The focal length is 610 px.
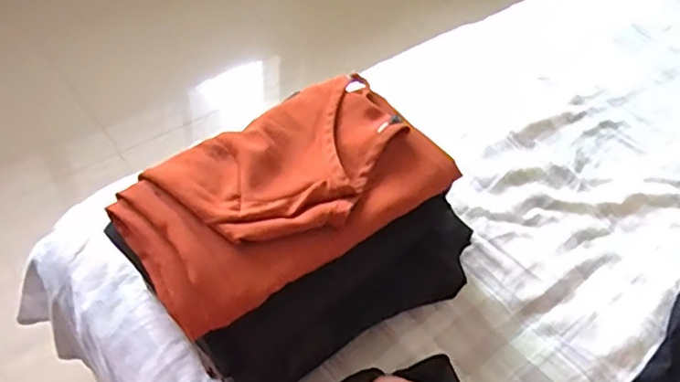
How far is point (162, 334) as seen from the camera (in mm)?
571

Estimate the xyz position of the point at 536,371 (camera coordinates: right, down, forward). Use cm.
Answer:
(17.7, 16.3, 55.1)

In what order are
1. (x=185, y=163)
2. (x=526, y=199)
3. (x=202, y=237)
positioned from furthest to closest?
(x=526, y=199)
(x=185, y=163)
(x=202, y=237)

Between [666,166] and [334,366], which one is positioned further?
[666,166]

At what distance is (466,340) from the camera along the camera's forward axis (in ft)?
1.869

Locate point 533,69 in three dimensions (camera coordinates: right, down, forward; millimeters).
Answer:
(275, -173, 869)

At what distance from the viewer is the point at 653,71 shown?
0.901m

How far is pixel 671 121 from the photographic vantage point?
0.843 m

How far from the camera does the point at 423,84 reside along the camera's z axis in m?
0.809

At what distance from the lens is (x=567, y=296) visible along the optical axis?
615 millimetres

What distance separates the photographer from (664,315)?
60.6 cm

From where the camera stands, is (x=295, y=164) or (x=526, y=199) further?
(x=526, y=199)

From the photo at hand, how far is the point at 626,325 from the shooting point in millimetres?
595

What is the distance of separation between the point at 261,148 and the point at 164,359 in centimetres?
21.4

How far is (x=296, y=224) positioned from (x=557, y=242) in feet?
1.082

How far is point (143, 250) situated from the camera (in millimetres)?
473

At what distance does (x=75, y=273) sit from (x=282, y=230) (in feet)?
0.987

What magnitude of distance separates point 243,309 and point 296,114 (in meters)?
0.207

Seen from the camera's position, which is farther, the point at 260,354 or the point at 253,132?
the point at 253,132

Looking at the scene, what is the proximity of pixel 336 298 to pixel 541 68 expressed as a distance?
1.785 ft

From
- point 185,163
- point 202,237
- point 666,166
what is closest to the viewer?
point 202,237

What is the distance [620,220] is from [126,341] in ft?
1.800

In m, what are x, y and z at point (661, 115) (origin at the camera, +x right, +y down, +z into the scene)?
(0.445, -0.104, 0.845)
